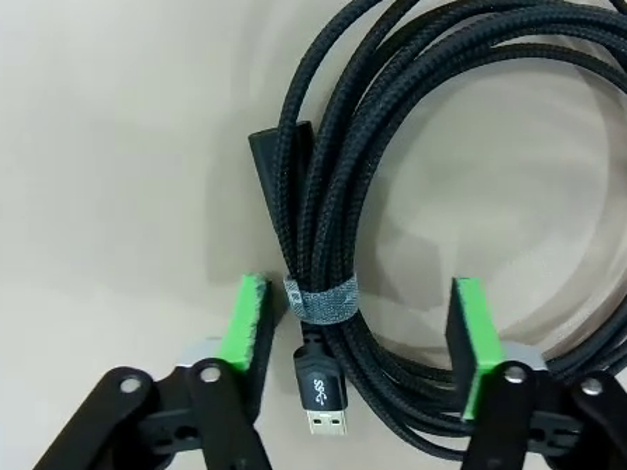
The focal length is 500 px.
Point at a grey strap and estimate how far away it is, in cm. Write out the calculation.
Pixel: (328, 307)
Edge pixels: (290, 301), (358, 299)
Size in pixels = √((358 - 290)² + (301 - 299)²) = 68 px
Actual size ≈ 1.9 cm
Distance = focal length · actual size / size in pixels = 500 · 1.9 / 68 = 14.0 cm
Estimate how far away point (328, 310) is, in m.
0.13
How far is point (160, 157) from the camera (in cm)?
14.2
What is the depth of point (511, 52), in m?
0.14
